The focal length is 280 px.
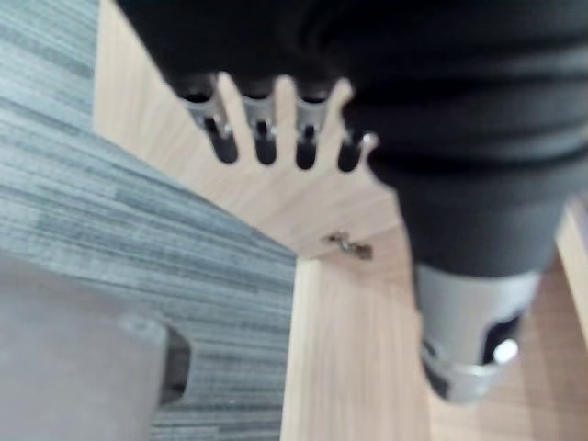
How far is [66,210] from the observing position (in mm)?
420

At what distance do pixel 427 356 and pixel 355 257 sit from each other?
48.0 cm

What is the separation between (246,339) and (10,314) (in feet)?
1.57

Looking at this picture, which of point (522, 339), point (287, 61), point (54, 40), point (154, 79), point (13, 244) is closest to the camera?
point (287, 61)

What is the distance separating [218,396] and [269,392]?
101mm

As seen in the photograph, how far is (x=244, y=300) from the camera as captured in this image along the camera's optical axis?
54.6 cm

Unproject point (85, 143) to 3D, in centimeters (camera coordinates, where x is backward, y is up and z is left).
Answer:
(-46.4, 13.9, 36.0)

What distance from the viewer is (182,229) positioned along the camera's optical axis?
516mm

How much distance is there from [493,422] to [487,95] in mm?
745

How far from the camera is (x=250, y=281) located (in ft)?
1.85

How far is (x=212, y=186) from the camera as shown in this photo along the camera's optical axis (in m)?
0.46

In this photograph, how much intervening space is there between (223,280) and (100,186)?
25.8 centimetres

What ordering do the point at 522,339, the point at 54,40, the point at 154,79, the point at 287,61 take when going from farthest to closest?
the point at 522,339, the point at 54,40, the point at 154,79, the point at 287,61

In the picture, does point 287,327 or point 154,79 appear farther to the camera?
point 287,327

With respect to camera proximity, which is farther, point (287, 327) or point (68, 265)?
point (287, 327)

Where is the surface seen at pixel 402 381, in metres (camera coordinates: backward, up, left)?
(-0.632, -0.350, -0.229)

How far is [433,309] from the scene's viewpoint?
0.191 ft

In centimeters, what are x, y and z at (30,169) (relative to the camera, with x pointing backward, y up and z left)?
(-40.9, 8.5, 40.1)

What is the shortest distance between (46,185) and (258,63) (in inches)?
20.11

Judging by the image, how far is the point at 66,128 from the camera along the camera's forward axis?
454 millimetres

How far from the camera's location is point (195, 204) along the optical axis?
1.785 ft

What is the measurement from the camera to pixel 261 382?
1.699ft

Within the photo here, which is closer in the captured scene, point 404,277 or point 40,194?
point 40,194
